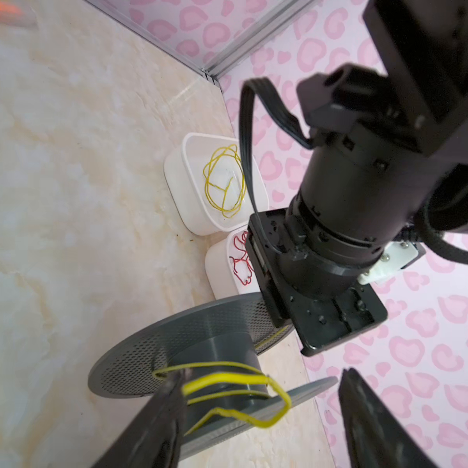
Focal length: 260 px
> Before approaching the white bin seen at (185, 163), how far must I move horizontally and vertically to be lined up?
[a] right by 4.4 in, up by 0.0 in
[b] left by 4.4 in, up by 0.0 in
b
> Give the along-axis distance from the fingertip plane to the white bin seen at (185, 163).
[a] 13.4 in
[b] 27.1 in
a
